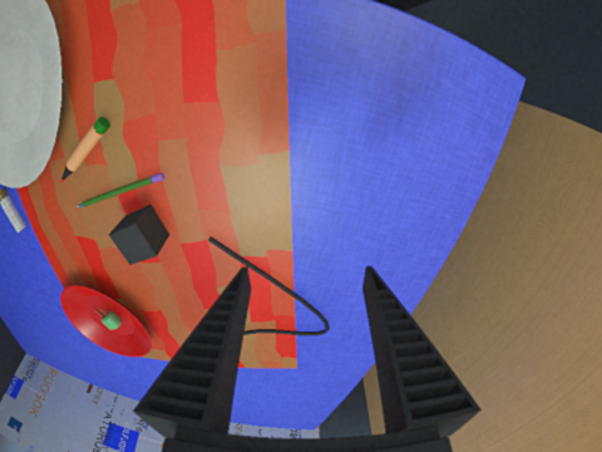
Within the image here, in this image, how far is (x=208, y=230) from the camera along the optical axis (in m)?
0.275

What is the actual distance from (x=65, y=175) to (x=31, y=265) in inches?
9.20

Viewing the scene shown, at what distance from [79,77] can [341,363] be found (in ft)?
1.664

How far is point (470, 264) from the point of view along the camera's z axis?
0.466m

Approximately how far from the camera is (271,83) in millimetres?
204

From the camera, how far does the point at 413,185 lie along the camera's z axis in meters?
0.254

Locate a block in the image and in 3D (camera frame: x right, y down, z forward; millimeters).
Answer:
[139, 235], at (-147, 9, 230)

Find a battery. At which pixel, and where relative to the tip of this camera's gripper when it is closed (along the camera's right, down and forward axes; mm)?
(10,210), offset (-394, -51, 77)

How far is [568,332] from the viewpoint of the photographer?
22.8 centimetres

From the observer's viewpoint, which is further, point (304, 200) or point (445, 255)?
point (445, 255)

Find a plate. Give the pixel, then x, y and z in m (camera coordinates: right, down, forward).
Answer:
[93,328], at (-0.344, 0.170, 0.361)

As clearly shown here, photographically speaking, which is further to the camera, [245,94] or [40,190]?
[40,190]

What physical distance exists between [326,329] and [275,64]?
0.309 meters

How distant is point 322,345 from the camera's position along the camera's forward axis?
0.385 m

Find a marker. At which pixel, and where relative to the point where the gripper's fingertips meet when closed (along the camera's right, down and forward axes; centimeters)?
(85, 146), offset (-20.6, -10.5, 4.5)

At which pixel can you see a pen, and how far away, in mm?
[123,190], 240 mm

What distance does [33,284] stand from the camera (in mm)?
329

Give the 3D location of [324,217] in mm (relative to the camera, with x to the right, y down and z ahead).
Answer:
(22, -8, 271)

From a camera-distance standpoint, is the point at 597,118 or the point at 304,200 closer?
the point at 304,200

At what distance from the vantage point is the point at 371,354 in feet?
1.325

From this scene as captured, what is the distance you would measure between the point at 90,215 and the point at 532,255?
0.591 meters

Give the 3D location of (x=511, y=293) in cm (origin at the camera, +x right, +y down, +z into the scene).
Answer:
(33.0, 10.5, 35.2)
